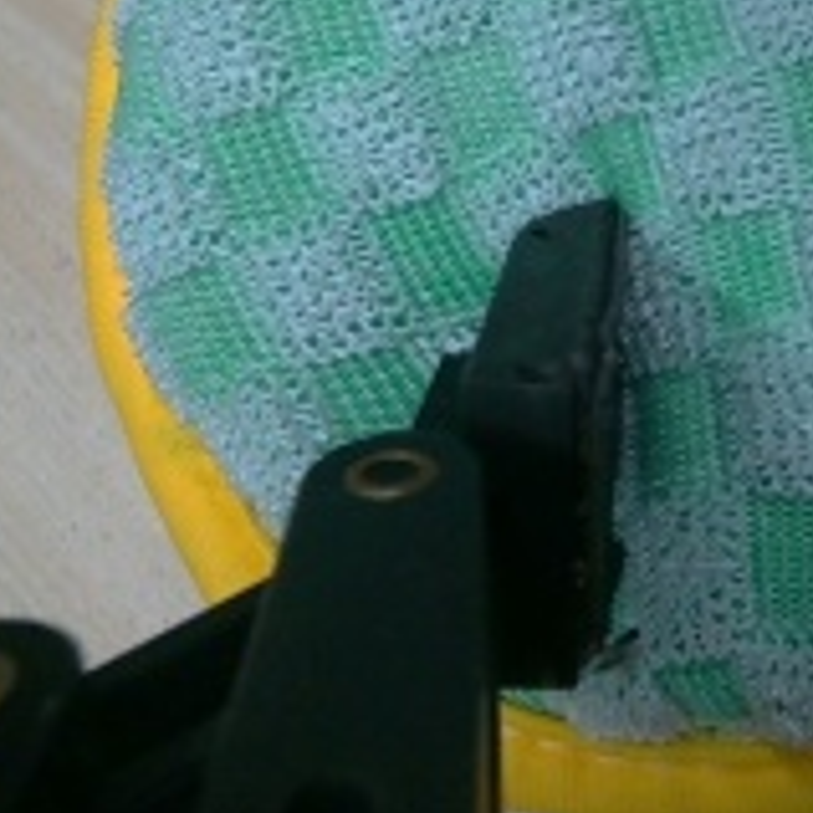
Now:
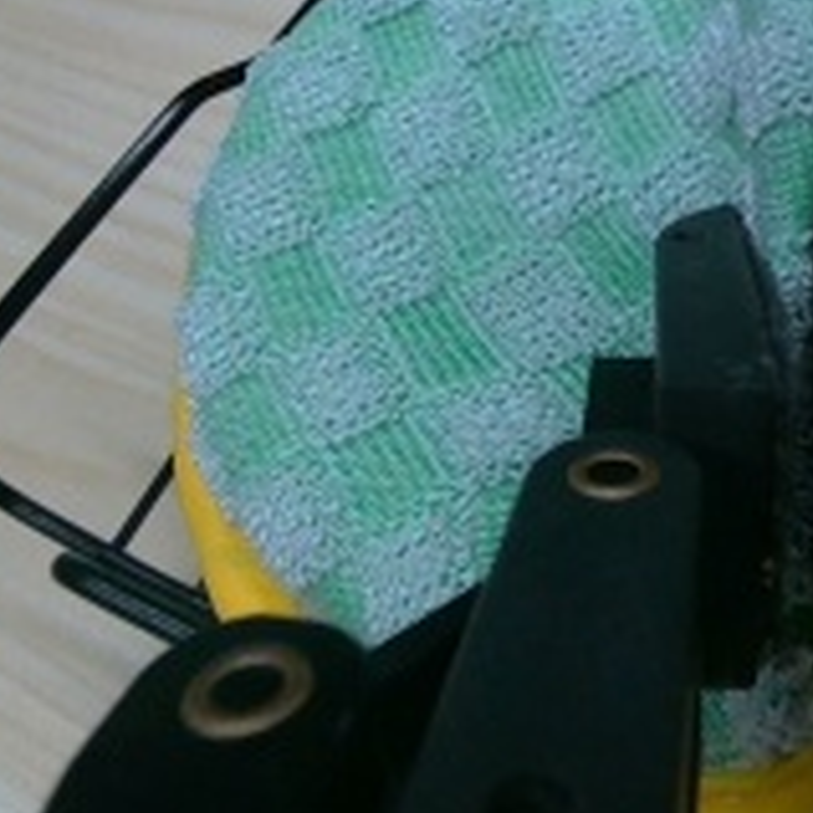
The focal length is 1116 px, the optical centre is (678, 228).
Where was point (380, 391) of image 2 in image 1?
moved
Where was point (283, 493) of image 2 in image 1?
moved
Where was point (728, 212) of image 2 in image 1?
moved
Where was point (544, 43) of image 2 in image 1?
moved
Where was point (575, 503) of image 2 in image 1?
on the gripper
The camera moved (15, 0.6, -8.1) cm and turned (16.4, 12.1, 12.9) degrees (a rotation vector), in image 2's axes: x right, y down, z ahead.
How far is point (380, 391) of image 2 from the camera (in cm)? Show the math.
Match in image 1: it moved, so can't triangulate
Depth ~ 11.3 cm
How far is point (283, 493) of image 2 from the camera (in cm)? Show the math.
Match in image 1: it moved, so can't triangulate
Depth ~ 11.1 cm
